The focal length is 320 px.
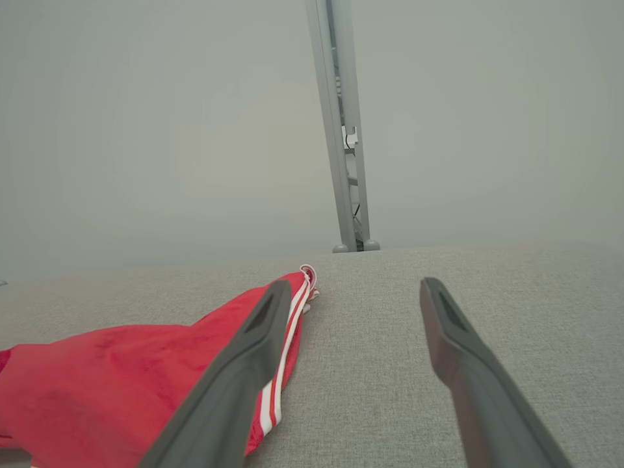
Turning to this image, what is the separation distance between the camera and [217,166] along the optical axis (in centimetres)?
74.1

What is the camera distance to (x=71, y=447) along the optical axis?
20.6cm

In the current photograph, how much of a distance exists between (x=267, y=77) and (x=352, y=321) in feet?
1.74

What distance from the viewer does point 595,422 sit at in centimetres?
18.3

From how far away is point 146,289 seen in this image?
1.523 feet

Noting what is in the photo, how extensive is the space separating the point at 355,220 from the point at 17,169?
0.78m

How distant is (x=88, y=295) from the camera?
0.48 metres

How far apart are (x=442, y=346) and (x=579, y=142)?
0.77 metres

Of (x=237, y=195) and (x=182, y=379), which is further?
(x=237, y=195)

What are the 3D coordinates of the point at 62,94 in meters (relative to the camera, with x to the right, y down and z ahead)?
(-0.501, -0.280, 0.715)

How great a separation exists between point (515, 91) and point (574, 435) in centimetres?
62.3

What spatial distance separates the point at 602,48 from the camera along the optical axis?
1.757 ft

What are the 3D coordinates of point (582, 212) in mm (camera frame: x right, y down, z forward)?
(615, -52, 661)

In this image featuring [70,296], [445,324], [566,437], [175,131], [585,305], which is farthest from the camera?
[175,131]

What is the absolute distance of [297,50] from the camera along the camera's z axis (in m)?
0.63

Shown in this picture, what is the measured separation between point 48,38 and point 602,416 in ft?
3.23

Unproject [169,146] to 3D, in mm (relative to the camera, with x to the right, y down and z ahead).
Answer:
(-300, -184, 736)

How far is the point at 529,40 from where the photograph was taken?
1.823 ft

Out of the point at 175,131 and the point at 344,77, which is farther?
the point at 175,131

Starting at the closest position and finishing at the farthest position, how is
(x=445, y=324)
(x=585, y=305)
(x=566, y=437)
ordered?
1. (x=445, y=324)
2. (x=566, y=437)
3. (x=585, y=305)

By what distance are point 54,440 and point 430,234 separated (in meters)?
0.72

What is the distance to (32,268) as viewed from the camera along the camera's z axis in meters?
0.92
